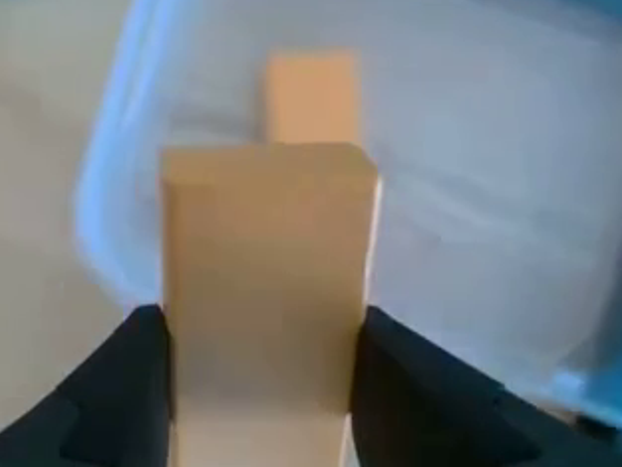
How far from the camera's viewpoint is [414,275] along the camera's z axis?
254 millimetres

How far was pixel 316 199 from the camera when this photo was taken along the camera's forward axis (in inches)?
3.61

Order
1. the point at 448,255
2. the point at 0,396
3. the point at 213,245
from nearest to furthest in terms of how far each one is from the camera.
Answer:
the point at 213,245 → the point at 0,396 → the point at 448,255

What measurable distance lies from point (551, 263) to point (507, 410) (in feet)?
0.663

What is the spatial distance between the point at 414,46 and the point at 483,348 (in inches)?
4.63

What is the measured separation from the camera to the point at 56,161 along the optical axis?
221 mm

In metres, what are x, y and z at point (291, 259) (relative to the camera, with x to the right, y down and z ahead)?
(-0.003, 0.004, 0.094)

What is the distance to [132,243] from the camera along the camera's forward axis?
22.7 centimetres

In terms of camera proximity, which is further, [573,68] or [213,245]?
[573,68]

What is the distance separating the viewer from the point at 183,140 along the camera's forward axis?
9.13 inches

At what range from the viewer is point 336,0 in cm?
24.6

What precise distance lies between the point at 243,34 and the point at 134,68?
42mm

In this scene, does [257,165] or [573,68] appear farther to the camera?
[573,68]

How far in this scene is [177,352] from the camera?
9.5cm

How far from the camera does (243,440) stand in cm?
10.3

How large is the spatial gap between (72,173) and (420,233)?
132 mm

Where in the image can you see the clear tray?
(545, 316)

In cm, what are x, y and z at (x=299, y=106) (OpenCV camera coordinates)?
(-0.5, -4.1, 21.0)
